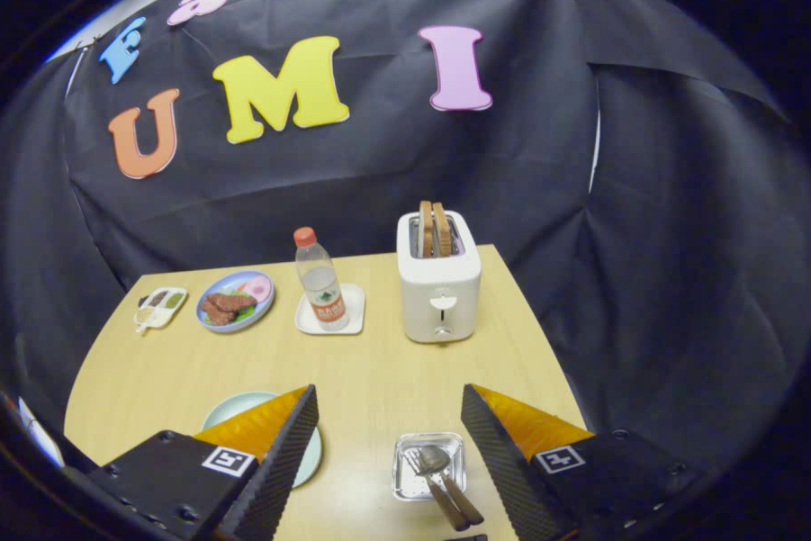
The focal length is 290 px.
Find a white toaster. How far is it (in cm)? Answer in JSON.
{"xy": [438, 283], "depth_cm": 39.7}
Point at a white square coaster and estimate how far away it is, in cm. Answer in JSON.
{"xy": [354, 311], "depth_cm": 57.0}
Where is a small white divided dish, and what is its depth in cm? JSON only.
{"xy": [161, 306], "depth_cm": 58.5}
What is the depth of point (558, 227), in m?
0.788
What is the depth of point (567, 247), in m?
0.806
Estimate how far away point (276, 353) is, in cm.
49.5
